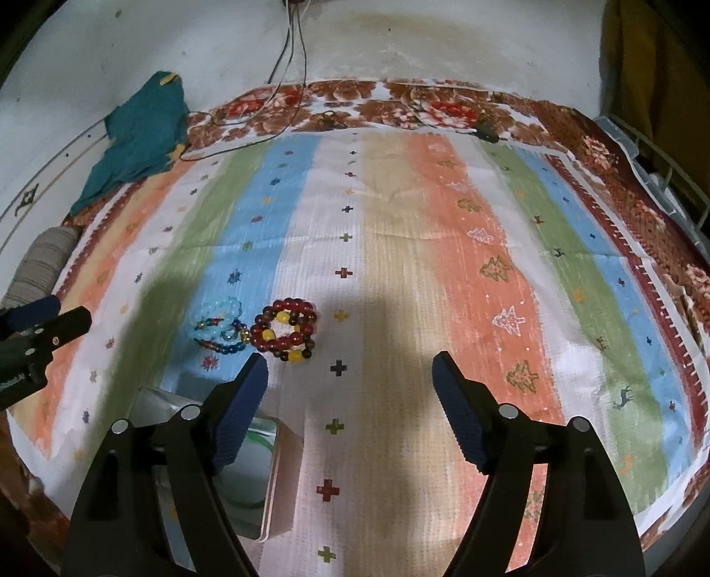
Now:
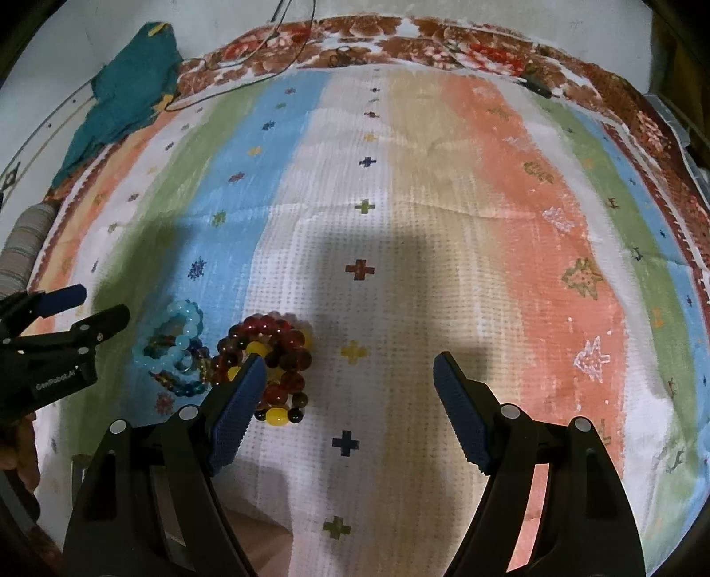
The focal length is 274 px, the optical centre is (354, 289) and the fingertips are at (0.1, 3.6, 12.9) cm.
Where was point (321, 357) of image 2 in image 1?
[321, 321]
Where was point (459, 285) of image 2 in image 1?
[403, 277]
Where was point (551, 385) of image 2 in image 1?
[475, 335]
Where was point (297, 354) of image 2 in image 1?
[307, 319]
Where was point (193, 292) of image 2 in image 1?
[233, 291]
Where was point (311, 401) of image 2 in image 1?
[316, 346]
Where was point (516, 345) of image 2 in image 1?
[443, 309]
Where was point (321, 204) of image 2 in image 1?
[318, 236]
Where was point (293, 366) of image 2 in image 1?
[305, 325]
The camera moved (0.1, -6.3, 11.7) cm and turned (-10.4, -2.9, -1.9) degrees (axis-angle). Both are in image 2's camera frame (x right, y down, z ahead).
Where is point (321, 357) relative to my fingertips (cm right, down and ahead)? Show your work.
Same point in image 1: (321, 321)
Lens distortion: small
With the camera's turn undone = (321, 321) rotated by (10.4, 2.9, 1.9) degrees = (335, 270)
Disparity in y = 270 - 357 = -87 px
Pixels from centre = 270 - 289 = -19 px
Depth = (focal length · move down - pixels from centre · move ahead) / disparity = (274 · (-6.3) - (-19) · 11.7) / (-87) = (-1726.2 - (-222.3)) / (-87) = -1503.9 / (-87) = 17.3 cm
Right of the camera = (x - centre x) · depth / focal length = (321 - 354) · 17.3 / 274 = -2.1 cm
Down from the camera = (y - centre y) · depth / focal length = (357 - 289) · 17.3 / 274 = 4.3 cm
Offset = (right, down, depth) - fingertips = (-2.1, 4.3, 17.3) - (0.1, 3.6, 12.9) = (-2.2, 0.7, 4.4) cm
If I closed now, would that point be between the fingertips? no
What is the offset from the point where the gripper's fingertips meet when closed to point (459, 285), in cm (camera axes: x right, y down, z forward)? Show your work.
Same point in image 1: (403, 277)
Lens distortion: small
With the camera's turn undone = (403, 277) rotated by (10.4, 2.9, 1.9) degrees = (420, 228)
Disparity in y = 228 - 285 = -57 px
Pixels from centre = 228 - 289 = -61 px
Depth = (focal length · move down - pixels from centre · move ahead) / disparity = (274 · (-6.3) - (-61) · 11.7) / (-57) = (-1726.2 - (-713.7)) / (-57) = -1012.5 / (-57) = 17.8 cm
Right of the camera ≈ 7.2 cm
Down from the camera ≈ -0.3 cm
Offset = (right, down, depth) - fingertips = (7.2, -0.3, 17.8) - (0.1, 3.6, 12.9) = (7.1, -3.9, 4.9) cm
If I closed now, would that point be between the fingertips? no
